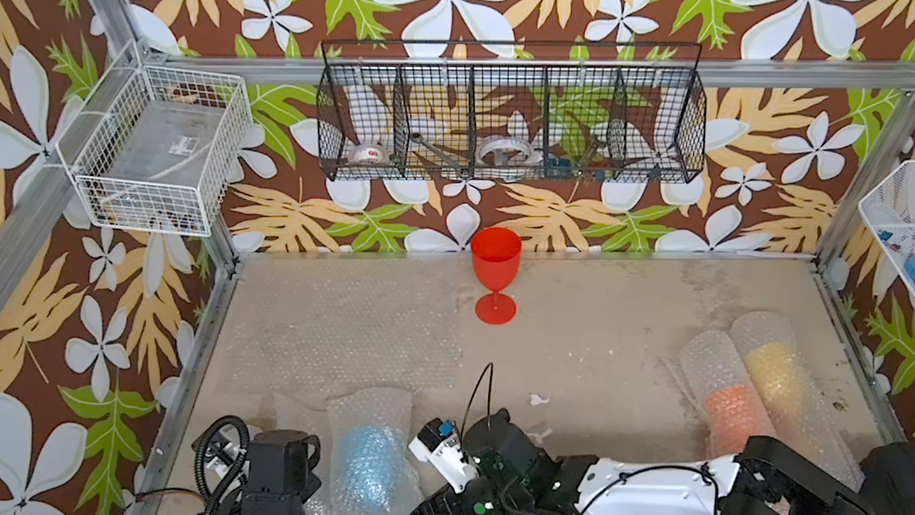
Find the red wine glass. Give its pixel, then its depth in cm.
(496, 250), 101.5 cm
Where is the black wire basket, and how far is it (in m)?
(419, 109), 0.995 m
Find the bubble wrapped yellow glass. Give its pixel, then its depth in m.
(796, 412), 0.917 m
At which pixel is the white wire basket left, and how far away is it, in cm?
(150, 149), 87.4 cm
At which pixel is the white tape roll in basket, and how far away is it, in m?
(495, 151), 0.979 m
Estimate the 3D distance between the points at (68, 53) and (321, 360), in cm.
55.2
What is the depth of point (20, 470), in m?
0.72
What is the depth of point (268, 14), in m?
0.90
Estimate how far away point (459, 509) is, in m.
0.76
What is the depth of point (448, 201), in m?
1.18
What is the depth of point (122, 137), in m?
0.88
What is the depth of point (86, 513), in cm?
84.8
